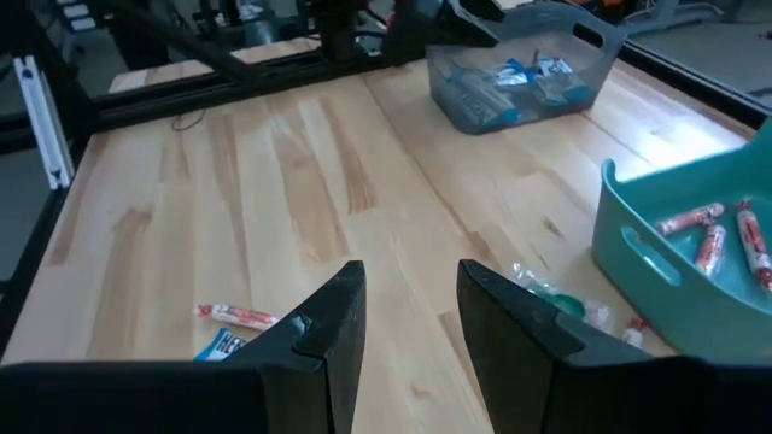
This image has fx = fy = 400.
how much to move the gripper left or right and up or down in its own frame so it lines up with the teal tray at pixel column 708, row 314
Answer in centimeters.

right 16.9 centimeters / down 7.2 centimeters

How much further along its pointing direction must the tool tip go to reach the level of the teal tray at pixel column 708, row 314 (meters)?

about 0.087 meters

